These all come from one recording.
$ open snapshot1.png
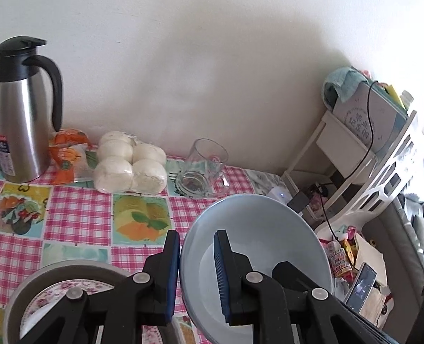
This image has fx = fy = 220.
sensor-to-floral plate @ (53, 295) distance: 18.4 centimetres.
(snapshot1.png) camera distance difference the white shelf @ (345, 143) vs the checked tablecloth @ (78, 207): 20.9 centimetres.
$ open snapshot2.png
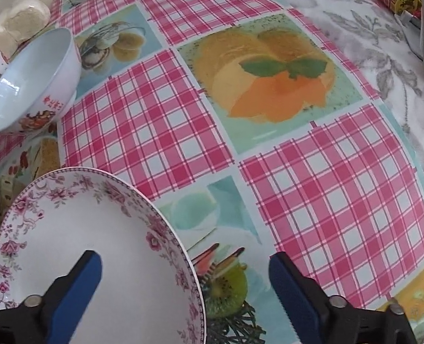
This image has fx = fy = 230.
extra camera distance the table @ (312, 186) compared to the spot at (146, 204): 2.1 centimetres.
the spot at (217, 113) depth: 15.7 centimetres.
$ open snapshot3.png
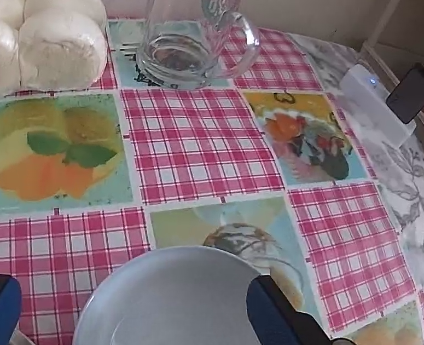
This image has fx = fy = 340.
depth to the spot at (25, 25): 21.8 centimetres.
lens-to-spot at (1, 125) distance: 23.1 centimetres.
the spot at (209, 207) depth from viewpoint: 25.0 centimetres.
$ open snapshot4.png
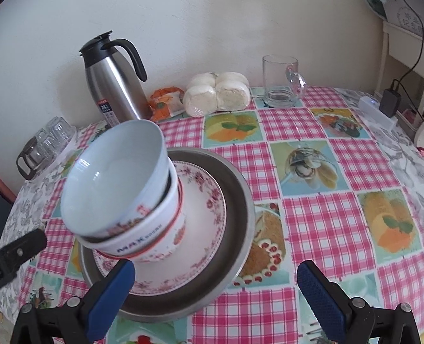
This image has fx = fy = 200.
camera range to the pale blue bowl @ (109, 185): 16.5 centimetres.
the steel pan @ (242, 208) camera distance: 19.8 centimetres.
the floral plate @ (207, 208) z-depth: 23.2 centimetres.
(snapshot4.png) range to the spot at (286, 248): 21.4 centimetres.
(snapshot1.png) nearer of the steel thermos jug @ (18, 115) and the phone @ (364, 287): The steel thermos jug.
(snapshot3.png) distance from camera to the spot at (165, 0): 25.1 centimetres.
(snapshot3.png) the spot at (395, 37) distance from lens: 57.6 centimetres.
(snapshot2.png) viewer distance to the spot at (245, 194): 13.9 centimetres.
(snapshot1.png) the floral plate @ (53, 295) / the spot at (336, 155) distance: 73.2 centimetres.
